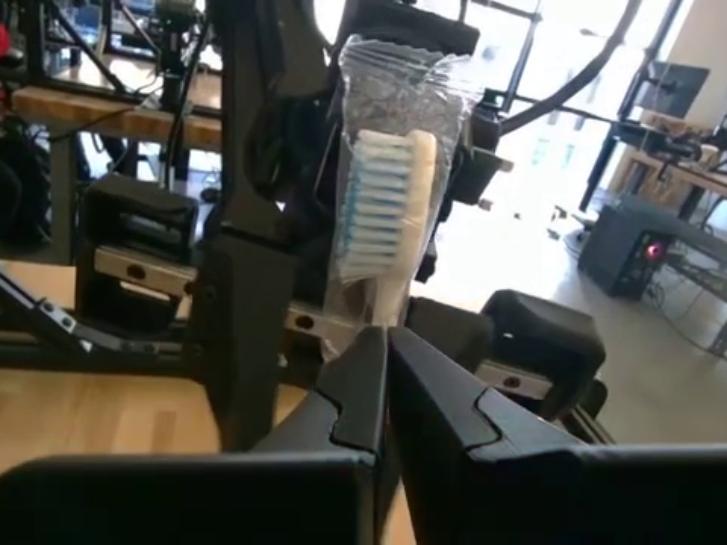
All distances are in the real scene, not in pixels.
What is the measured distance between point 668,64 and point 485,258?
2.051m

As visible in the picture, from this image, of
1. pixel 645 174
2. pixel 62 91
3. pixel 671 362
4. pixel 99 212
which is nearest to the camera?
pixel 99 212

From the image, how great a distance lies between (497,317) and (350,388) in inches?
4.85

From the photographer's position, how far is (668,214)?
3.051 m

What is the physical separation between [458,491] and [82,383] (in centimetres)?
44.6

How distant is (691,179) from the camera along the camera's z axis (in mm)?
3077

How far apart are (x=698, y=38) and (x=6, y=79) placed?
13.863 ft

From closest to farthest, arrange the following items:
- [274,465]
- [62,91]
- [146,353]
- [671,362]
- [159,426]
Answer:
[274,465] → [159,426] → [146,353] → [62,91] → [671,362]

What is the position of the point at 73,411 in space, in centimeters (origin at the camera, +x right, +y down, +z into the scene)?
(-23.8, 11.4, 39.6)

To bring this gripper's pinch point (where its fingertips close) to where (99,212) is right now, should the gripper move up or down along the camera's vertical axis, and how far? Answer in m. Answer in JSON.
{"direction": "up", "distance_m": 0.038}

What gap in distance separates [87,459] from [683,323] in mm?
3493

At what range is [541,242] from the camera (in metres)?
3.651

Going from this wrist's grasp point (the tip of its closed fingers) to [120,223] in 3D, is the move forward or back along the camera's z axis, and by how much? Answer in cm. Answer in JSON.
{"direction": "forward", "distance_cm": 6.4}

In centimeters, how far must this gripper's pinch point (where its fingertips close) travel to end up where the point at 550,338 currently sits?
9.6

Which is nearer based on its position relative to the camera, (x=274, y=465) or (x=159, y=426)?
(x=274, y=465)

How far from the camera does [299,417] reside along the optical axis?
6.6 cm

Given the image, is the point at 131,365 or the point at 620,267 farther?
the point at 620,267

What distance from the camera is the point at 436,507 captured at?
7.3 centimetres

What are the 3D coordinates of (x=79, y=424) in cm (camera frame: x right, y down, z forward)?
(-22.7, 12.2, 38.6)

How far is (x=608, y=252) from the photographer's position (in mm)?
3187

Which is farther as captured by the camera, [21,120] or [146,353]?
[21,120]

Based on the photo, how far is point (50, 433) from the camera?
0.372 m

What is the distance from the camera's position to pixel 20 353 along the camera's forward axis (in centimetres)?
41.6

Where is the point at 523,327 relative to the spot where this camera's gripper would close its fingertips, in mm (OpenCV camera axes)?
(52, 3, 74)

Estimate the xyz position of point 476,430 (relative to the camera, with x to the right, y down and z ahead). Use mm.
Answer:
(14, 20, 64)

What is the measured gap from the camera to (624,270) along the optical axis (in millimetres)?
3048

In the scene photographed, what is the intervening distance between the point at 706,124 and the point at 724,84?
1.015 feet
